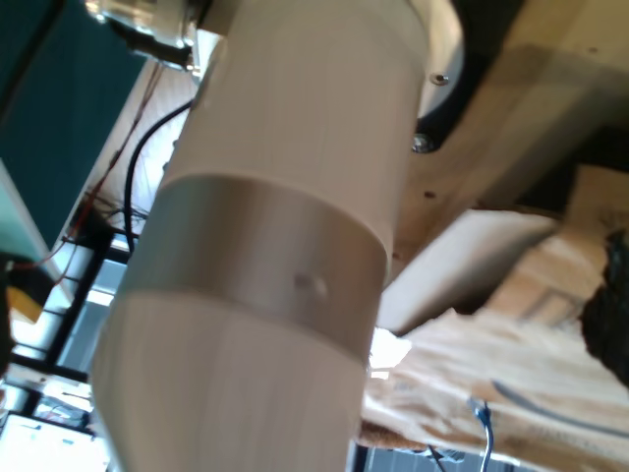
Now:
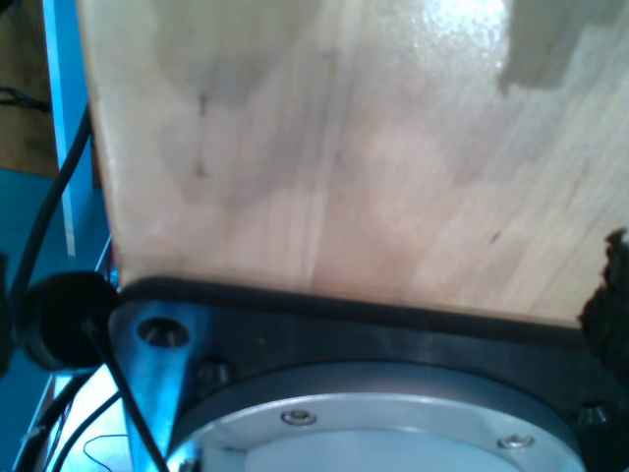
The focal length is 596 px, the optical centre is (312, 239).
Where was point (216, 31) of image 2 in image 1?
out of view
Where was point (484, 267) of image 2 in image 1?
out of view
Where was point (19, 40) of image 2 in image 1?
out of view
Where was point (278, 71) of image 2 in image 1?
out of view
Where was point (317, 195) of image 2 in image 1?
out of view
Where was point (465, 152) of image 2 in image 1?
out of view
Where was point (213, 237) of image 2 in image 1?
out of view
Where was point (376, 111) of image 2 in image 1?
out of view
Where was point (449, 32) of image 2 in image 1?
out of view
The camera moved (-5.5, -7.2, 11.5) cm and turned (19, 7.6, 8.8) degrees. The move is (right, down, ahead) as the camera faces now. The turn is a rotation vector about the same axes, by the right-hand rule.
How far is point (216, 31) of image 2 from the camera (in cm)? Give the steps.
Match in image 1: out of view, so can't triangulate
Depth ~ 9.3 cm
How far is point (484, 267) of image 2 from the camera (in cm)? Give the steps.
Match in image 1: out of view, so can't triangulate
Depth ~ 12.7 cm
